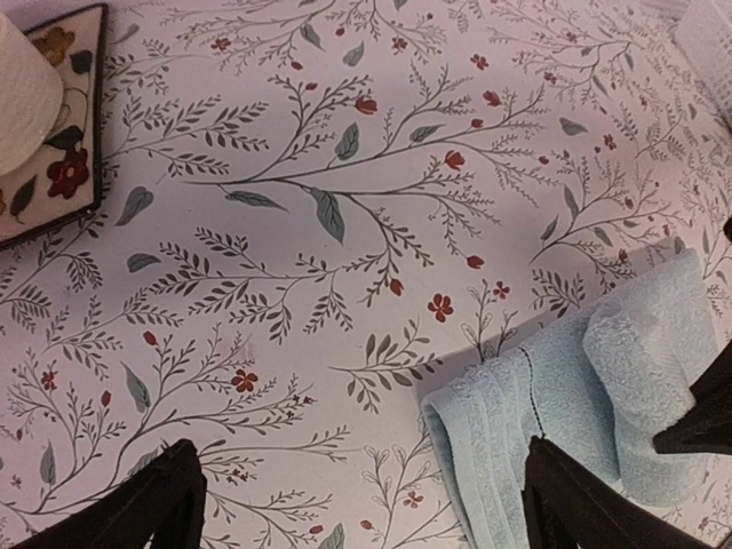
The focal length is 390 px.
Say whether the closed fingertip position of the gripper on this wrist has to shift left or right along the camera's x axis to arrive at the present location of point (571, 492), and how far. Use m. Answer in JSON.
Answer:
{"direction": "right", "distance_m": 0.045}

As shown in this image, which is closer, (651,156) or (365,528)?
(365,528)

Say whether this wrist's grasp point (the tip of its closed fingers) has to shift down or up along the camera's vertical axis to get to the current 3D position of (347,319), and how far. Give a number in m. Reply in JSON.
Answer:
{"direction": "up", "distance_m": 0.022}

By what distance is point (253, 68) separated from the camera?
0.257 metres

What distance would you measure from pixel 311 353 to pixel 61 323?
6.64 inches

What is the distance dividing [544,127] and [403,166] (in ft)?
0.450

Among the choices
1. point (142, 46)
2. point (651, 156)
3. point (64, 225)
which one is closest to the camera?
point (64, 225)

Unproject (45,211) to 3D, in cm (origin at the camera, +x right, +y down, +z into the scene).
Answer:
(-21.1, -3.9, 19.8)

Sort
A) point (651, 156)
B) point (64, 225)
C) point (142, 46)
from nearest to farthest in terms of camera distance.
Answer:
point (64, 225), point (142, 46), point (651, 156)

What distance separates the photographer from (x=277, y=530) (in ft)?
0.648

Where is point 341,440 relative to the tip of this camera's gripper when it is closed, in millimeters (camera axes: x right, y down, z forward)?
(-13, 50, 122)

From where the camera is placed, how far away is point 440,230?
0.252 metres

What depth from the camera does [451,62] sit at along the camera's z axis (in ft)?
0.938

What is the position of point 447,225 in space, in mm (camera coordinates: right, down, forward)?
(56, -29, 254)

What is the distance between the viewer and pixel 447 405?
0.673ft

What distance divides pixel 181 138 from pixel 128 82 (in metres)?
0.078

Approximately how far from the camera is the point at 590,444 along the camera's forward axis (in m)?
0.220

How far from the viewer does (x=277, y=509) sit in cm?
20.0

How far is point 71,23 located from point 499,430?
0.463 m

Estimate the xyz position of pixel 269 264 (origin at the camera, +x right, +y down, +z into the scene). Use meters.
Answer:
(-0.056, -0.002, 0.230)

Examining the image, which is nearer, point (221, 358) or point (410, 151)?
point (221, 358)

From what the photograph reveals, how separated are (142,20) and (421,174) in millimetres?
276

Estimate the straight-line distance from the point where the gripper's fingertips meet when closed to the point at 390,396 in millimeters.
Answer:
135

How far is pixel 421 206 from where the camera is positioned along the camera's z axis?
254 mm

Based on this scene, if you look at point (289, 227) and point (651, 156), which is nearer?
point (289, 227)

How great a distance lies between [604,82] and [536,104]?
115 millimetres

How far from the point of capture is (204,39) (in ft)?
0.842
